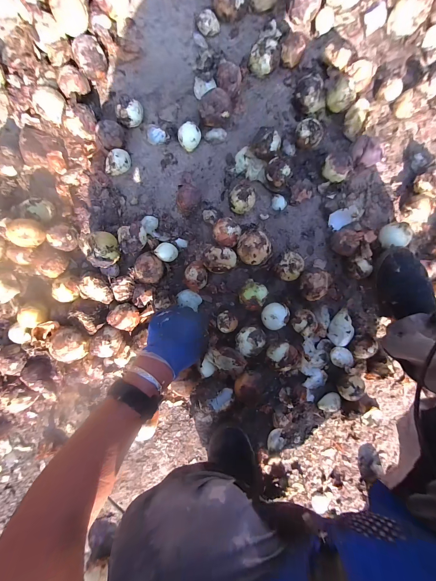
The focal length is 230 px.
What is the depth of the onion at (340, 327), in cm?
52.9
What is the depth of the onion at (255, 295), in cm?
51.3
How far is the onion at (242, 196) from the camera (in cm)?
49.8
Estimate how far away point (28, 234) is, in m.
0.41
